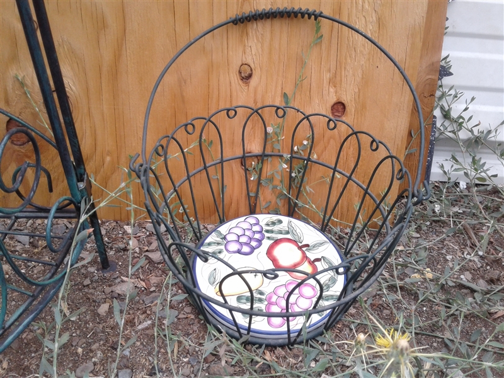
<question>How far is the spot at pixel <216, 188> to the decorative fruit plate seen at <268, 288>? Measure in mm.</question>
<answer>approximately 201 millimeters</answer>
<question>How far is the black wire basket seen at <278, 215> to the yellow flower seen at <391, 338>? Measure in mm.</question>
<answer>approximately 384 millimeters</answer>
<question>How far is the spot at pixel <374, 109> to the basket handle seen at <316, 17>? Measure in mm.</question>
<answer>approximately 157 millimeters</answer>
